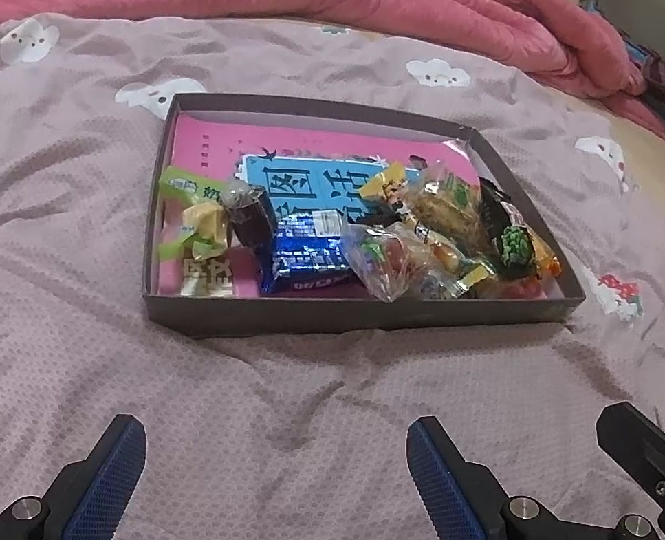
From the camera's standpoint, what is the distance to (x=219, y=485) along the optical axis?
0.170 metres

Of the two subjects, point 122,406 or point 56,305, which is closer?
point 122,406

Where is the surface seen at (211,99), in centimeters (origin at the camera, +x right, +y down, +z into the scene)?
(-10.3, -15.4, 34.5)

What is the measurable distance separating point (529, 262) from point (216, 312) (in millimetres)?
207

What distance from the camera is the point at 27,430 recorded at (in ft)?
0.506

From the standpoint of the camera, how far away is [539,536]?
0.064 metres

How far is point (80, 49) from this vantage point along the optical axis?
409 millimetres

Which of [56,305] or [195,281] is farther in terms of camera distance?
[195,281]

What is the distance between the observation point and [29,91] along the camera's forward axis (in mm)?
330

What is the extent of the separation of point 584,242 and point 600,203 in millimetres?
87

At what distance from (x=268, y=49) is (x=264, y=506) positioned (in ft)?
1.658

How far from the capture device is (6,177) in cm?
25.2

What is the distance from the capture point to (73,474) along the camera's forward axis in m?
0.072

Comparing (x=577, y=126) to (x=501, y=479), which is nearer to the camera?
(x=501, y=479)

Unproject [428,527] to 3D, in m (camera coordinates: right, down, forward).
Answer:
(0.051, 0.124, 0.177)

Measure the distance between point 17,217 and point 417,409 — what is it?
295 mm

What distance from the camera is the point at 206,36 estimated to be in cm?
46.9
